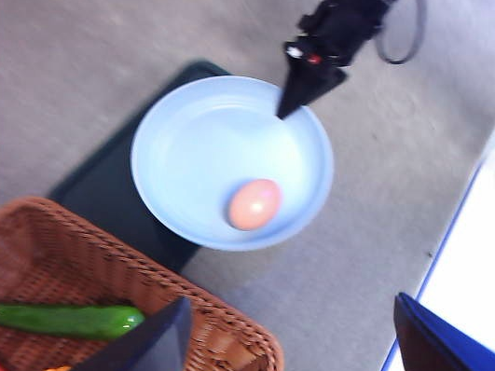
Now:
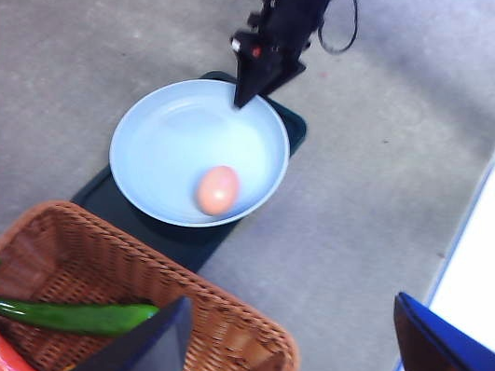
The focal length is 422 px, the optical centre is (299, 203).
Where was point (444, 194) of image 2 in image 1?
[433, 191]
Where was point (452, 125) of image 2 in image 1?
[443, 120]
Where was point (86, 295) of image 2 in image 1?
[63, 295]
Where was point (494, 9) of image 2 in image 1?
[488, 1]
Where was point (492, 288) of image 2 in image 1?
[479, 288]
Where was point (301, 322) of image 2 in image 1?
[286, 323]
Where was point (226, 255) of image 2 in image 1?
[209, 254]
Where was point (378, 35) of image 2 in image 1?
hidden
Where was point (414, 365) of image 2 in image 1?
on the gripper
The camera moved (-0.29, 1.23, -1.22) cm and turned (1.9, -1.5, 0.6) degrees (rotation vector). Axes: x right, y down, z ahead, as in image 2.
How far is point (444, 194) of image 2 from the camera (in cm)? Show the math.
In image 1: (433, 191)
Lens distortion: small
Without the rotation = (433, 191) rotated by (-1.9, 1.5, -0.6) degrees = (445, 203)
Shift in y = 203 − 194 = 9 px, too small to triangulate
Depth ≈ 53.0 cm
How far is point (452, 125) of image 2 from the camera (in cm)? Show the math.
In image 1: (443, 120)
Lens distortion: small
Without the rotation = (443, 120) rotated by (-1.9, 1.5, -0.6) degrees = (454, 132)
Shift in y = 132 − 125 = 7 px, too small to triangulate
Depth ≈ 58.4 cm
